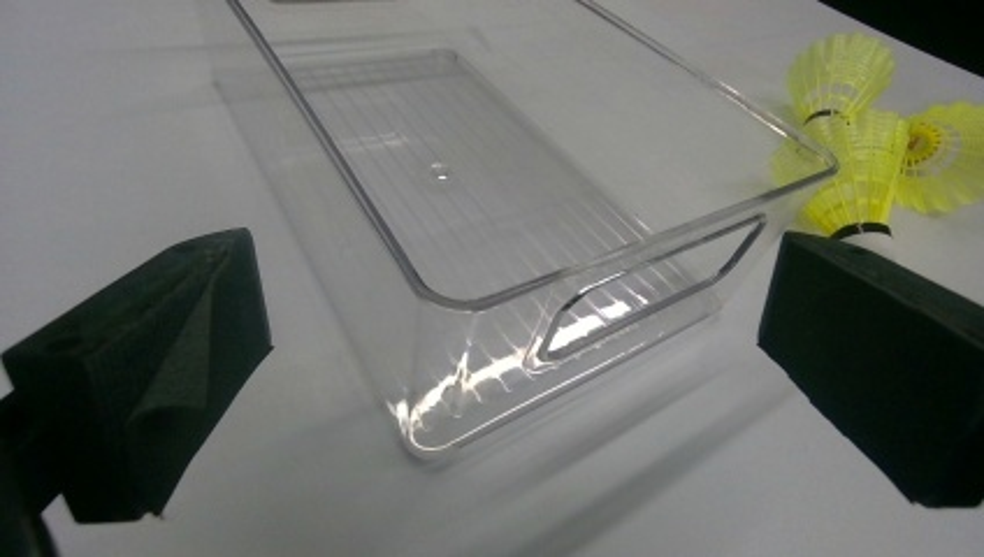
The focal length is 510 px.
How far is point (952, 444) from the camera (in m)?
0.060
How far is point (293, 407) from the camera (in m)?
0.158
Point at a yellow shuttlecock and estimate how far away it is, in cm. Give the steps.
Position in the image: (941, 182)
Edge pixels: (939, 105), (939, 212)
Span in the image = 212 - 105 = 107 px
Real span ≈ 6.9 cm
Distance = focal length × real span / span in the image = 510 × 6.9 / 107 = 32.9 cm
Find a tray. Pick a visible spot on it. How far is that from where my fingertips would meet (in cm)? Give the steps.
Where the fingertips would meet: pixel (514, 256), depth ≈ 10.8 cm
Tray: pixel (534, 205), depth ≈ 24.9 cm
Forward = object depth - fingertip depth = 24.9 - 10.8 = 14.1 cm
Right of the fingertips ≈ 1.6 cm
Down from the fingertips ≈ -3.2 cm
Straight-line distance = √(forward² + right² + down²) = √(14.1² + 1.6² + (-3.2)²) = 14.5 cm
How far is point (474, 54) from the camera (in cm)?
35.4
